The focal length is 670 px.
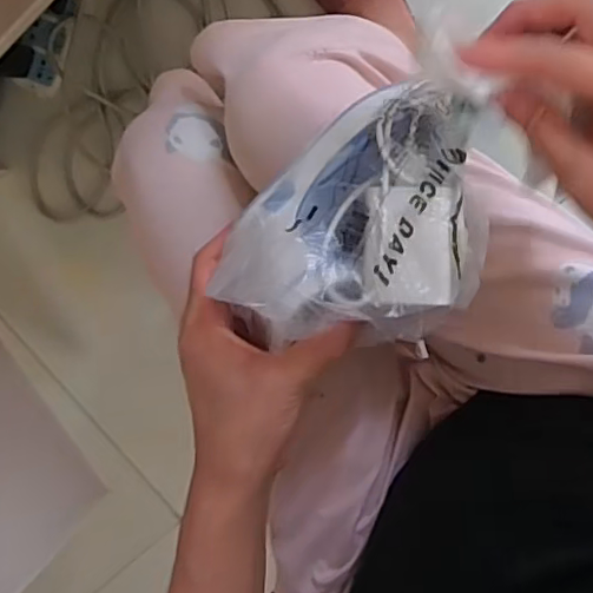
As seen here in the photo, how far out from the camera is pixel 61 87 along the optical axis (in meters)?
0.840

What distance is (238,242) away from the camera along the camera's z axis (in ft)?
1.076

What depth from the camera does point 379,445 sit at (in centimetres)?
44.9

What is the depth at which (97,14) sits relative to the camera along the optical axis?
0.827 m

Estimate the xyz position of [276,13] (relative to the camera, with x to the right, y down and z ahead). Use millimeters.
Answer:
(-24, -349, 788)

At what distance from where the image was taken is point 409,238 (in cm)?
29.2

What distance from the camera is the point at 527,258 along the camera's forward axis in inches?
14.67

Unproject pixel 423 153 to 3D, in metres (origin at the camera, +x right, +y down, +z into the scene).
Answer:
(0.060, -0.068, 0.303)

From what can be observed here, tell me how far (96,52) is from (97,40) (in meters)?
0.015

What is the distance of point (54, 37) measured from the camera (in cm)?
81.9

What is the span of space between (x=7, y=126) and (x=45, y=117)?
0.064 m

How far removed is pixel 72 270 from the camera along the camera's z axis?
94.9cm

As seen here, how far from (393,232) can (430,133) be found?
54 millimetres

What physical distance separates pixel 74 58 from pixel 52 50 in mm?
26

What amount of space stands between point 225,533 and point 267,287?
11.8 cm

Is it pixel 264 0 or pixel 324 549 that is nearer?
pixel 324 549

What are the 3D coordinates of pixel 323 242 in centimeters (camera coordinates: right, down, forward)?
(1.4, -2.6, 30.8)

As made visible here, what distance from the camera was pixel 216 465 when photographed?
1.117 ft

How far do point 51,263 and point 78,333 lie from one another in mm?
103
